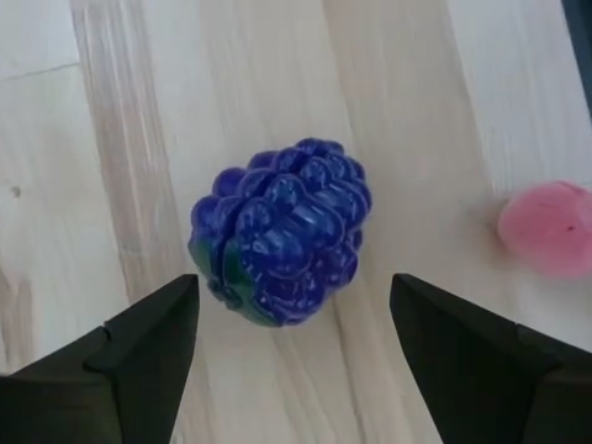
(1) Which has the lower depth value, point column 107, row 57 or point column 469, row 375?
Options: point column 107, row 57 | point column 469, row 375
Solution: point column 469, row 375
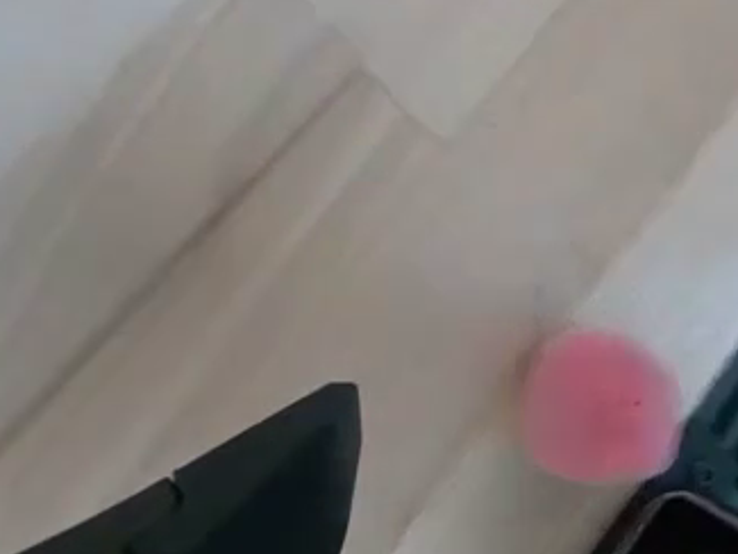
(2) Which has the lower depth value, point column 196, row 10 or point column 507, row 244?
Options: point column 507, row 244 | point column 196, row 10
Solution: point column 196, row 10
